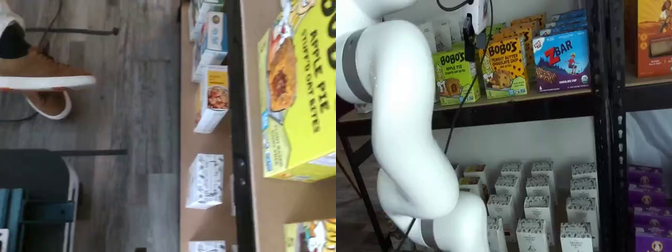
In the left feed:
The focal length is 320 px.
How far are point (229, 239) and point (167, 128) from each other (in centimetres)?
41.0

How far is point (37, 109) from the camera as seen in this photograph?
1013mm

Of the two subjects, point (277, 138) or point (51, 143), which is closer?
point (277, 138)

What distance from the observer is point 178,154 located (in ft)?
3.503

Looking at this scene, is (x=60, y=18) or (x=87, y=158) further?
(x=60, y=18)

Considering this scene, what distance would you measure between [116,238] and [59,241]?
354 mm

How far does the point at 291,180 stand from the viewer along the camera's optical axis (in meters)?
0.316

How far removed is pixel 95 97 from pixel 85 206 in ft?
1.222

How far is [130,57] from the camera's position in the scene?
3.863 ft

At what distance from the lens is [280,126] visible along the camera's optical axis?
286mm

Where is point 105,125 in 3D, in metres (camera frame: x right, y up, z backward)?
(-0.228, 0.023, -1.081)

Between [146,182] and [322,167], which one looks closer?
[322,167]

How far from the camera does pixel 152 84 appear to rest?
1146mm

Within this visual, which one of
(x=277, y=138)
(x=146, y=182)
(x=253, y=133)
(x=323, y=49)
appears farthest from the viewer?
(x=146, y=182)

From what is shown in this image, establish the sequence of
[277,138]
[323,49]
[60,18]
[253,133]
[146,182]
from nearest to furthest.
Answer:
[323,49] → [277,138] → [253,133] → [146,182] → [60,18]

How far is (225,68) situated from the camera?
0.868 metres

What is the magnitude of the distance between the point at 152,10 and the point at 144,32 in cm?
10.8

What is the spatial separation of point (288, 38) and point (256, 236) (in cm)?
18.5

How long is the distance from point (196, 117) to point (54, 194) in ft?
1.645

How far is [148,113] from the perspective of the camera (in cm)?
110.6

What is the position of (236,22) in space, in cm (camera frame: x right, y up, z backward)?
(8.3, 14.1, -41.0)

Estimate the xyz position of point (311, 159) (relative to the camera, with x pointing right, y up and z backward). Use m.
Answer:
(0.104, -0.021, -0.239)

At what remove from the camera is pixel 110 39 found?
119.8 cm
